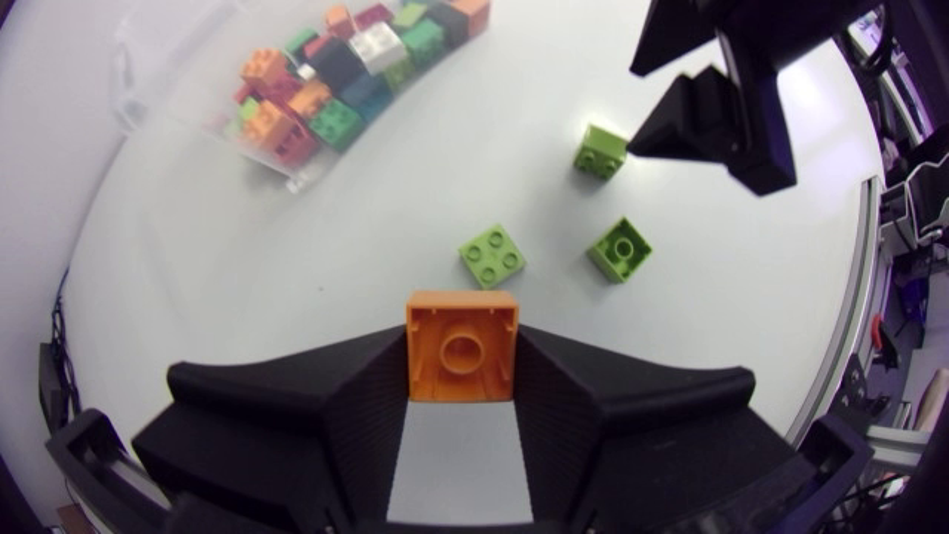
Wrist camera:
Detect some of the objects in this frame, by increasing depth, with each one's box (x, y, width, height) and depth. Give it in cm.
1. red toy brick: [354, 3, 39, 27]; 16.4 cm
2. black toy brick: [307, 37, 59, 56]; 17.4 cm
3. lime green toy brick: [390, 3, 37, 30]; 18.6 cm
4. white toy brick: [350, 22, 58, 54]; 19.1 cm
5. lime green toy brick: [574, 125, 53, 54]; 20.2 cm
6. lime green toy brick: [460, 224, 66, 65]; 20.6 cm
7. lime green toy brick: [587, 218, 64, 65]; 20.8 cm
8. lime green toy brick: [308, 98, 57, 53]; 21.9 cm
9. lime green toy brick: [400, 19, 45, 52]; 22.3 cm
10. blue toy brick: [340, 74, 53, 49]; 22.6 cm
11. lime green toy brick: [383, 58, 32, 35]; 23.2 cm
12. black toy brick: [426, 3, 43, 44]; 23.3 cm

